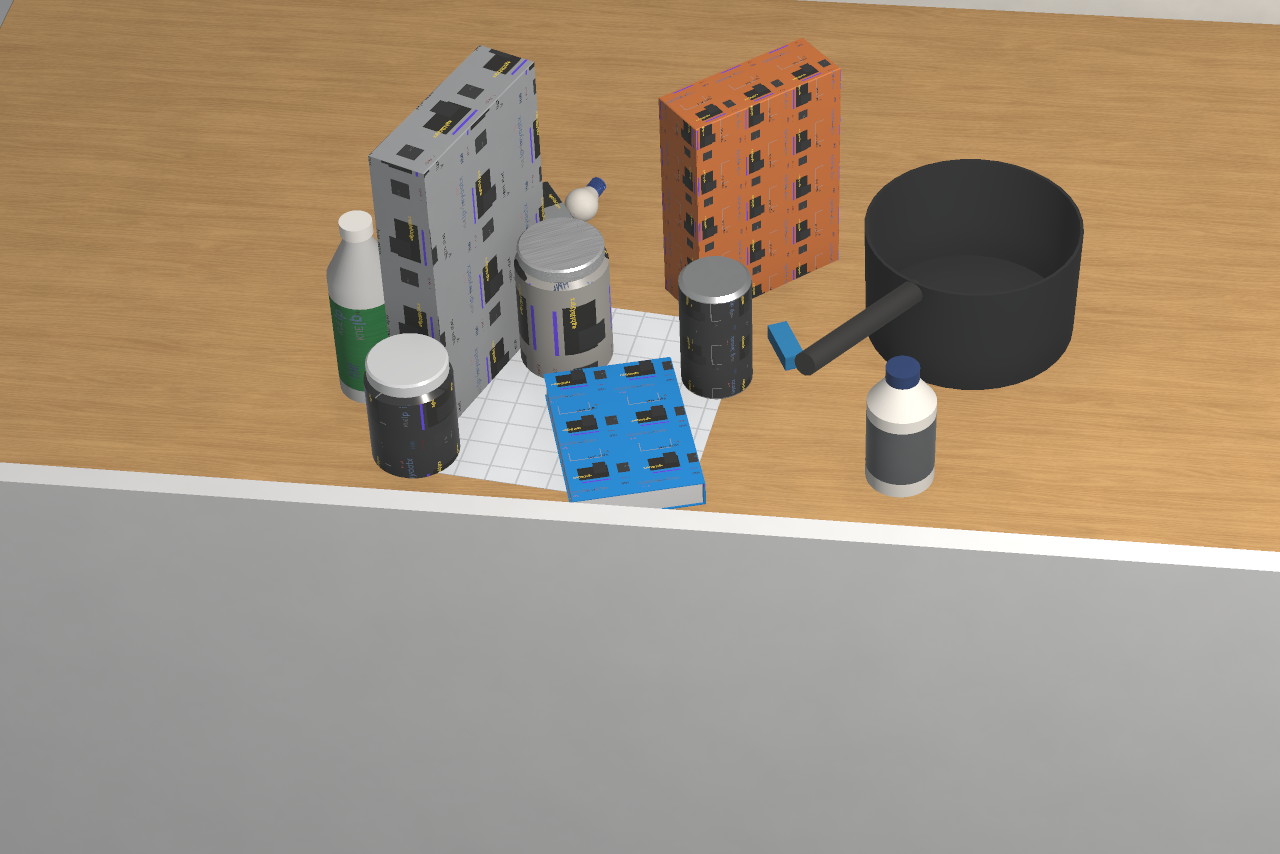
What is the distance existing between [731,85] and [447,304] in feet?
1.09

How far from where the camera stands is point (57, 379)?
298.3cm

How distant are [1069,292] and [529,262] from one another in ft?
1.61

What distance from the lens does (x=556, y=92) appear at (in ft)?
10.80

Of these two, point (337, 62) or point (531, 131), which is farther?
point (337, 62)

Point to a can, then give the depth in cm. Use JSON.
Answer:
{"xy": [715, 327], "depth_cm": 286.8}

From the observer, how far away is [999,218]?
9.948ft

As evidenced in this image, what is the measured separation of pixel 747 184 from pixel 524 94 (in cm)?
23.8

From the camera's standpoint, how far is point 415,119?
2773 mm

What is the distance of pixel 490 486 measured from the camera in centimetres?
285.6

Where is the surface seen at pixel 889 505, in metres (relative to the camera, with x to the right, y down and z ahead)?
(0.220, 0.069, 2.821)

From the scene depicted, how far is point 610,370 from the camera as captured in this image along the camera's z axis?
292.6cm

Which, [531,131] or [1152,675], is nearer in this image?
[1152,675]

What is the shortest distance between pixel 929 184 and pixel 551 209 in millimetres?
371

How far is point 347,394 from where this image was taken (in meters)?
2.95

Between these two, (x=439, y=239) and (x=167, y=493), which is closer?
(x=167, y=493)

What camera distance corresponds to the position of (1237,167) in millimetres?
3162

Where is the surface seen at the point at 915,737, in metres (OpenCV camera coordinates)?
(0.210, 0.236, 2.435)

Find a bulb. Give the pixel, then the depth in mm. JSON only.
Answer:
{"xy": [585, 200], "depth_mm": 3109}
